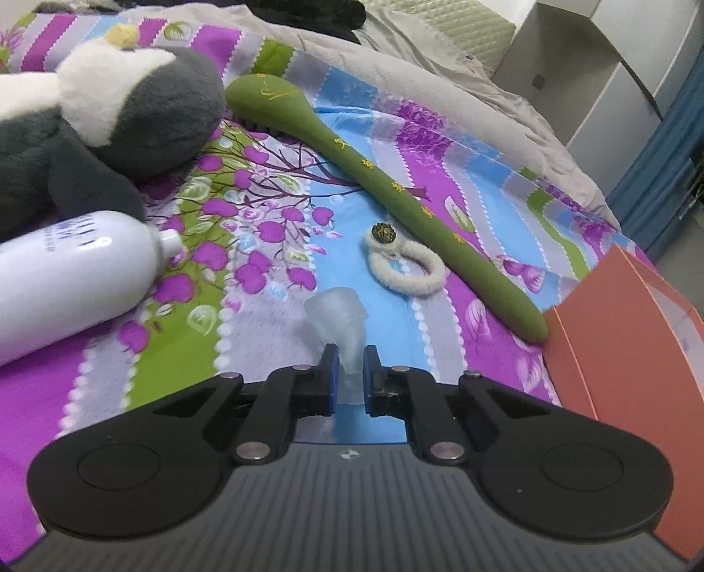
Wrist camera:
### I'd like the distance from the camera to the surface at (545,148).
Around 68 cm

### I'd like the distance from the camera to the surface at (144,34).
Around 30 cm

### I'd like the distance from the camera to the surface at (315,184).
Around 30 cm

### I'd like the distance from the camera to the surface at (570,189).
Around 65 cm

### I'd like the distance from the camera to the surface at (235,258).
Around 20 cm

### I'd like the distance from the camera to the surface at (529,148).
Around 53 cm

